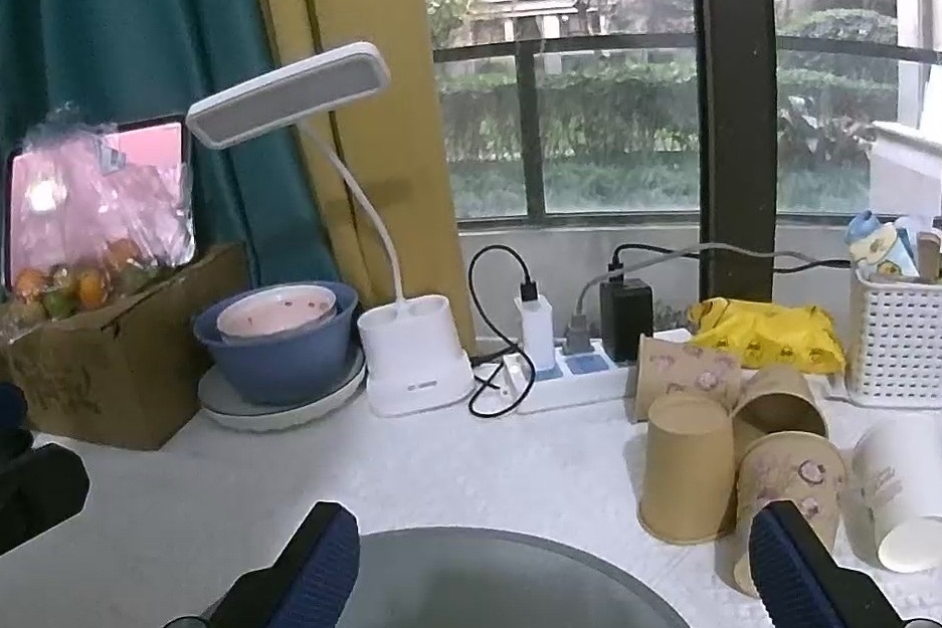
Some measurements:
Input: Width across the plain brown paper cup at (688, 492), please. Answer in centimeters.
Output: 5.6 cm
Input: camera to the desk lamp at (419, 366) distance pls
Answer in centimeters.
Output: 57.8 cm
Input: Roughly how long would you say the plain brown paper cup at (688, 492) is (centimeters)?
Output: 9.8 cm
